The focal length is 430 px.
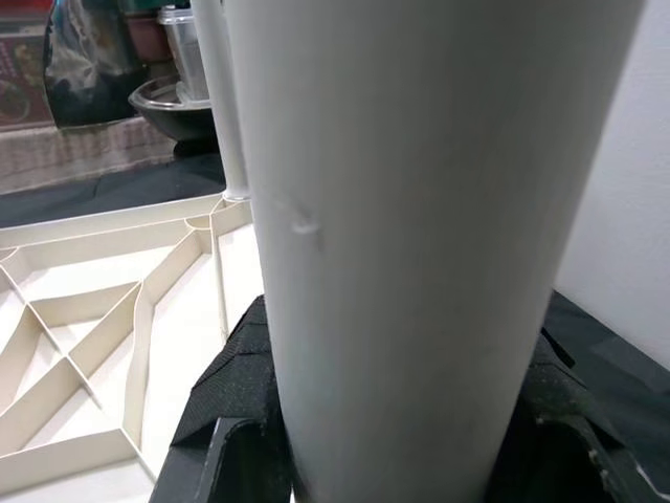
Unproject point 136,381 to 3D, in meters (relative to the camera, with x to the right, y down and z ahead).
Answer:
(-0.147, 0.101, 0.312)

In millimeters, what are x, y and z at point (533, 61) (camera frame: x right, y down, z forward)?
(18, -17, 39)

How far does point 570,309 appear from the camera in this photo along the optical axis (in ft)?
1.26

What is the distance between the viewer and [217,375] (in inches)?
2.64

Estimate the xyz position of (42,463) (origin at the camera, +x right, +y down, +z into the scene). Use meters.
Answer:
(-0.186, 0.139, 0.268)

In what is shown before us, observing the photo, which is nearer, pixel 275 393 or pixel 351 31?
pixel 351 31

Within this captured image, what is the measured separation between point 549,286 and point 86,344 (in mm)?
366

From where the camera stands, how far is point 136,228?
1.560ft

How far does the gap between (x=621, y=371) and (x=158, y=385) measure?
35.4 cm

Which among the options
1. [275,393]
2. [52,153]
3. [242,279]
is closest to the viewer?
[275,393]

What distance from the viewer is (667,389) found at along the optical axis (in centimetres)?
30.8

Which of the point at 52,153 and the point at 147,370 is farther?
the point at 52,153

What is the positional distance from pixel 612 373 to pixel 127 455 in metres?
0.35

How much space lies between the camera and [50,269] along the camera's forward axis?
45.6 centimetres

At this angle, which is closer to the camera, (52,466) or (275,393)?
(275,393)

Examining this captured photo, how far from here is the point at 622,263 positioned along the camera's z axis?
1.174 feet

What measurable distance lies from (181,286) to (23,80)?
27.95 inches

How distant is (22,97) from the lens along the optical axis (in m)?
0.84

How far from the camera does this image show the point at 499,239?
0.155ft

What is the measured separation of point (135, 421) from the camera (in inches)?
11.29

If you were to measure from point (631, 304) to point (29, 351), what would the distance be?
0.51m

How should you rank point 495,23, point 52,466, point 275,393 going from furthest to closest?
point 52,466 > point 275,393 > point 495,23

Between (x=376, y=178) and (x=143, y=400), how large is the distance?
1.051 ft
